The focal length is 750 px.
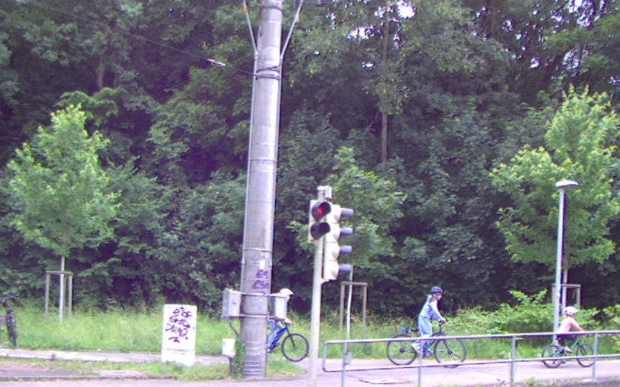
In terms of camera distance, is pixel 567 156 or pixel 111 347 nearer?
pixel 111 347

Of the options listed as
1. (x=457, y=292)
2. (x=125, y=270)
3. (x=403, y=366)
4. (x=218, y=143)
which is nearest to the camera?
(x=403, y=366)

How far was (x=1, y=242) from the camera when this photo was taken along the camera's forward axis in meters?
29.9

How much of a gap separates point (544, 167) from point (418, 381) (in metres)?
10.5

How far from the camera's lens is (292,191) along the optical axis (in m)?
28.1

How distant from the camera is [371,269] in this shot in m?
27.4

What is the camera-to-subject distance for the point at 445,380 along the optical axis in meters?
13.0

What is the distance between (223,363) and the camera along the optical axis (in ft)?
45.7

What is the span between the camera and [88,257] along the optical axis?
1150 inches

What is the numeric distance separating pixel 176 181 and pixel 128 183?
6.81 feet

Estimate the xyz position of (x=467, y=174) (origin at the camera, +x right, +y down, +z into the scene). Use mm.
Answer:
(5345, -535, 27666)

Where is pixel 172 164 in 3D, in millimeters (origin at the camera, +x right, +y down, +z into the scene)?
(-5782, -1166, 31255)

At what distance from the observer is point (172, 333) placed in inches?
575

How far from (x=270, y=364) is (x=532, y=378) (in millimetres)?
4759

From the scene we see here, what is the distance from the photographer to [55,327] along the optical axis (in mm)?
17610

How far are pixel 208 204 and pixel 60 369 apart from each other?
61.7ft

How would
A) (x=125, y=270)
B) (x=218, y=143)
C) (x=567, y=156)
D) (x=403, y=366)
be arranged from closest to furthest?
(x=403, y=366), (x=567, y=156), (x=125, y=270), (x=218, y=143)

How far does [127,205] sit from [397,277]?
1062 cm

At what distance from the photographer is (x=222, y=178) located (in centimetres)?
3046

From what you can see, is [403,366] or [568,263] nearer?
[403,366]

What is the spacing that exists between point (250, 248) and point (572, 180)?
11337mm

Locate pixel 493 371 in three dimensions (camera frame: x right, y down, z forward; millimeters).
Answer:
(3492, 3321, 14932)

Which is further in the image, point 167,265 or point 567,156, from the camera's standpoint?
point 167,265
